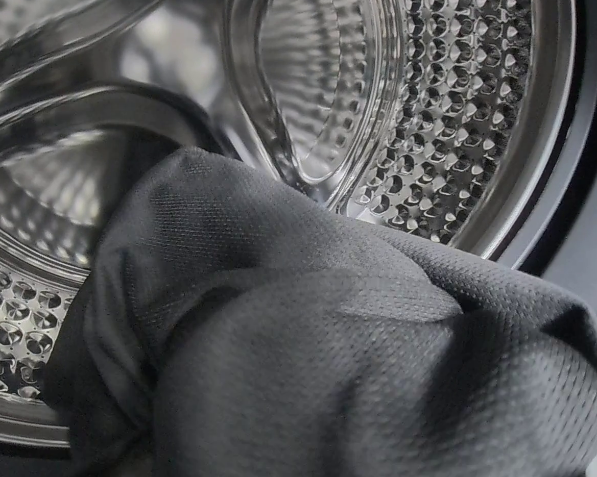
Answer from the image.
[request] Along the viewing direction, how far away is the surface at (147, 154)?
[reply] 0.214 meters
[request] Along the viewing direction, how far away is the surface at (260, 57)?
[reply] 0.217 meters
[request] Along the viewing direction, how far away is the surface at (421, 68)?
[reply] 0.270 meters
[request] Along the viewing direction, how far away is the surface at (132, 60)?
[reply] 0.165 meters
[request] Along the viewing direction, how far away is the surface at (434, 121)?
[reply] 0.271 meters
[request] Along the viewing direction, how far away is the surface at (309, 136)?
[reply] 0.329 meters
